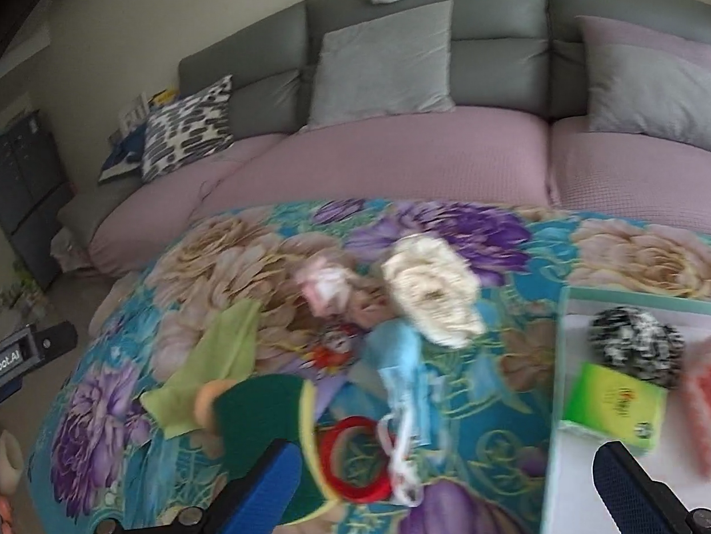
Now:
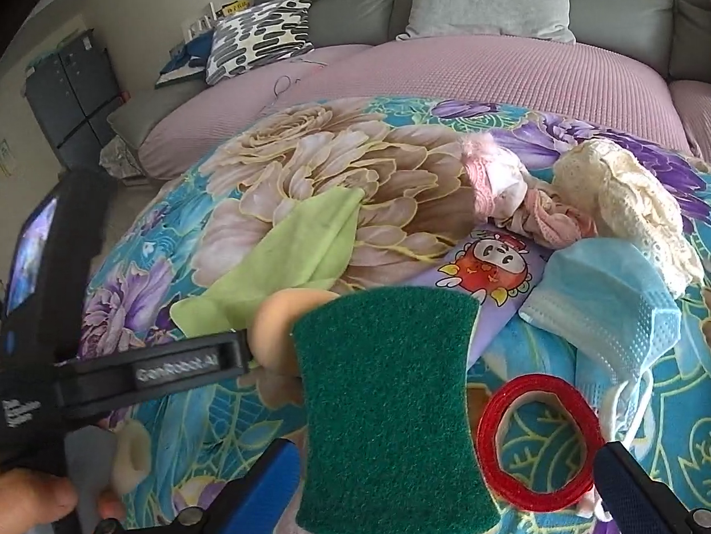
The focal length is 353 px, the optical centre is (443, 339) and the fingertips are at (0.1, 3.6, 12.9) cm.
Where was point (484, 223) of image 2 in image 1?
[329, 319]
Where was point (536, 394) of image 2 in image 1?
[355, 428]
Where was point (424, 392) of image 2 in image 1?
[280, 437]
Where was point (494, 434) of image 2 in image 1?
[331, 457]
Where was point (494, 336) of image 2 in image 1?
[334, 395]
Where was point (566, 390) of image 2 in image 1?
[371, 424]
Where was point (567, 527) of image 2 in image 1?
[390, 513]
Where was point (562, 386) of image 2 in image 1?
[369, 422]
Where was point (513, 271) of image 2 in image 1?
[343, 351]
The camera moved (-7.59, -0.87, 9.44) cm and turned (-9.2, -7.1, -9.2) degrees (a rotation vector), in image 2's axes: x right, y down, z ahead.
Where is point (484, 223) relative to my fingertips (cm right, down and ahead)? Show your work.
Same point in image 1: (329, 319)
Lens distortion: small
Without the rotation = (329, 319) rotated by (9.2, 7.1, 9.2) degrees = (382, 248)
Disparity in x = 382 - 484 = -102 px
Pixels from centre = 382 - 443 = -61 px
Depth = (focal length · move right - pixels from centre · move ahead) / disparity = (353 · (-7.59) - (-61) · 9.44) / (-102) = (-2679.27 - (-575.84)) / (-102) = -2103.43 / (-102) = 20.6 cm
Right of the camera ≈ 2.5 cm
Down from the camera ≈ -7.1 cm
Offset = (right, down, depth) - fingertips = (2.5, -7.1, 20.6) - (0.1, 3.6, 12.9) = (2.4, -10.7, 7.7) cm
Between the fingers? no
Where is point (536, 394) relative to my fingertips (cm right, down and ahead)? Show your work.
Same point in image 1: (355, 428)
Lens distortion: too large to triangulate
Depth by eye ≈ 14.6 cm
Right of the camera ≈ 4.0 cm
Down from the camera ≈ 2.3 cm
Offset = (right, down, depth) - fingertips = (4.0, 2.3, 14.6) - (0.1, 3.6, 12.9) = (3.9, -1.3, 1.7) cm
Between the fingers? no
